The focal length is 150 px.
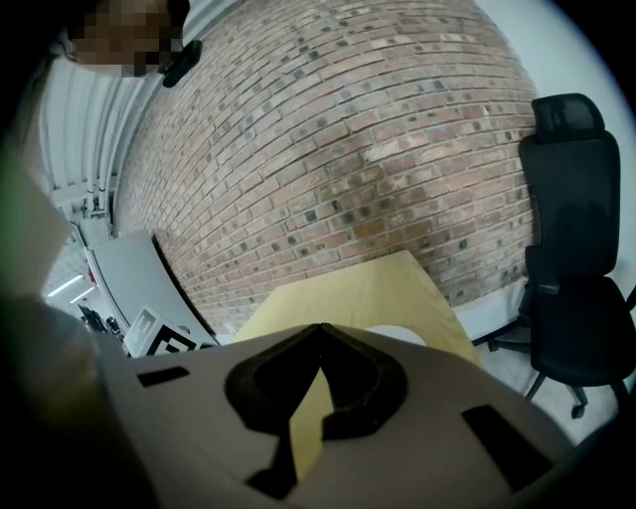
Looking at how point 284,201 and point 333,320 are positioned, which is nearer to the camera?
point 333,320

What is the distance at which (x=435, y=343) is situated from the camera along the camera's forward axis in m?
0.180

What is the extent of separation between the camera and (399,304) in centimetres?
29.8

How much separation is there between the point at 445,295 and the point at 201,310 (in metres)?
1.736

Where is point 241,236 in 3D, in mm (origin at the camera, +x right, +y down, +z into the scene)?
(-378, -61, 669)

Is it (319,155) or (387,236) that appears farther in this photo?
(387,236)

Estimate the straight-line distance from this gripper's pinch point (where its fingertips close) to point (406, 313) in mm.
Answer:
256

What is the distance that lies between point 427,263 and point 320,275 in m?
0.446

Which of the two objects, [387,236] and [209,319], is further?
[209,319]

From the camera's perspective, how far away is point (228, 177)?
0.575m

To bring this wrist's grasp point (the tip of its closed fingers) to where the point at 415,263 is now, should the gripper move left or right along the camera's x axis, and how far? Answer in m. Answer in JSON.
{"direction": "right", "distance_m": 0.293}

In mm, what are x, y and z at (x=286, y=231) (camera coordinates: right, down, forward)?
(-141, -73, 609)

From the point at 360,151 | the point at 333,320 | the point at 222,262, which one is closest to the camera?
the point at 333,320

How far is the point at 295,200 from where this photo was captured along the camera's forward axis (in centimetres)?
55.3

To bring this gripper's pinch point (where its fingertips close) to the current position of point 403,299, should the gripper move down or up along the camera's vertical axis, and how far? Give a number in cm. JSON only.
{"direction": "down", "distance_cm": 6.3}

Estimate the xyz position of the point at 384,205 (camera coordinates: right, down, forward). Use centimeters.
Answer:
(22.2, -15.2, 49.0)

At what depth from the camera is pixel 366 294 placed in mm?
387

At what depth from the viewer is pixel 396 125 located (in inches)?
15.01

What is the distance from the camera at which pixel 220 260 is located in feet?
2.518

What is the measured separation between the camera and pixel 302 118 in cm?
43.3

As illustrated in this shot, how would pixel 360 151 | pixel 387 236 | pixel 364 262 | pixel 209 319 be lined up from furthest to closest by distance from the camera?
pixel 209 319, pixel 364 262, pixel 387 236, pixel 360 151

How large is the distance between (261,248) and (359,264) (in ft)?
1.441

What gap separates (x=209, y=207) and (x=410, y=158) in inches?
36.02

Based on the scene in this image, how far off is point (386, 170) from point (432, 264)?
0.408m

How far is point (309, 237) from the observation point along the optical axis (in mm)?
596

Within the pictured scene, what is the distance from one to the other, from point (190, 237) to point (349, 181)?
977mm

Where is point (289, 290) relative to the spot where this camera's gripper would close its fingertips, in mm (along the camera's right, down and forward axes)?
(-125, 127, 512)
